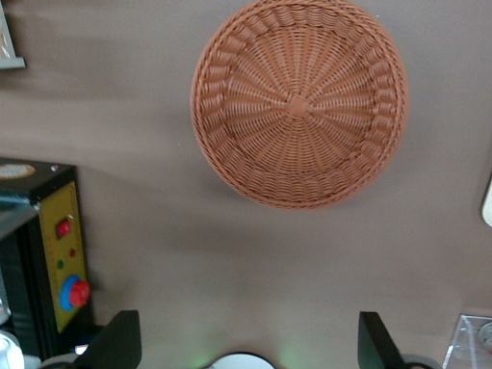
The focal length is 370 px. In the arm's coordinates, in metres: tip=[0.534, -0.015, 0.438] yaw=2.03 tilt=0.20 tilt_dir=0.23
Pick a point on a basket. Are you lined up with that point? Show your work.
Basket: at (298, 99)
Where the gripper would land: (282, 132)
Error right in the image ~ 0.025 m
Error up in the image ~ 0.049 m
Image right, in the arm's axes = (cos(yaw), sin(yaw)) = (cos(2.03), sin(2.03)) = (-0.443, 0.896)
Image up, in the arm's axes = (-sin(yaw), cos(yaw)) = (-0.896, -0.443)
Move = error right * image right + error up * image up = 0.025 * (-0.443, 0.896) + 0.049 * (-0.896, -0.443) = (-0.055, 0.001) m
Target = tip + move = (0.534, -0.015) + (-0.055, 0.001) = (0.479, -0.014) m
Length of the move = sqrt((-0.055)**2 + 0.001**2) = 0.055 m
Lined up (within 0.02 m)? 0.055 >= 0.02, so no
